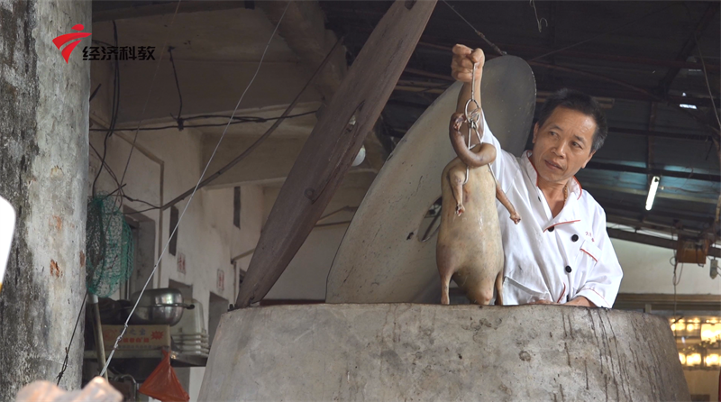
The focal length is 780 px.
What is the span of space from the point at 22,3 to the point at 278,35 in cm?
300

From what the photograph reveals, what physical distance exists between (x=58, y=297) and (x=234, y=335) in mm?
1125

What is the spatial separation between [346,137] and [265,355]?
0.95m

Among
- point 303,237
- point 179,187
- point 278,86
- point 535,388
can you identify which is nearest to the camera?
point 535,388

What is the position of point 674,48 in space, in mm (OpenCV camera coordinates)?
(1925, -936, 4801)

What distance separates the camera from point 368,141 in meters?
7.16

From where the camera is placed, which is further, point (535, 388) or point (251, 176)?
point (251, 176)

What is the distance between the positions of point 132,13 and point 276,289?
6.10 metres

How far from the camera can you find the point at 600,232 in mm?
2408

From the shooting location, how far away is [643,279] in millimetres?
10367

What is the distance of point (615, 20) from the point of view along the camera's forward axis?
4.67 metres

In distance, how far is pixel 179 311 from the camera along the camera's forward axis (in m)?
5.08

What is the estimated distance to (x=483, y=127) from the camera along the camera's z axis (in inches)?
80.0

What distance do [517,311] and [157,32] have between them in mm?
4456

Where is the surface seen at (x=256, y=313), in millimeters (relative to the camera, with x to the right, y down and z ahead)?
(-251, 271, 1892)

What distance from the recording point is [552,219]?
2281 mm

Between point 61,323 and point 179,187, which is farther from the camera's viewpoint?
point 179,187

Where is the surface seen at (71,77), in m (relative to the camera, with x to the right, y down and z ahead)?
(-1.09, -0.46, 2.95)

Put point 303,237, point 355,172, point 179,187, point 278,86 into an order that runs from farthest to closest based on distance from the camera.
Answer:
point 355,172 → point 179,187 → point 278,86 → point 303,237

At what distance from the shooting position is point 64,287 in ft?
9.25

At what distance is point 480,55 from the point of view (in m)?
1.88

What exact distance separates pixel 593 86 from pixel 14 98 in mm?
3975

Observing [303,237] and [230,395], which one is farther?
[303,237]
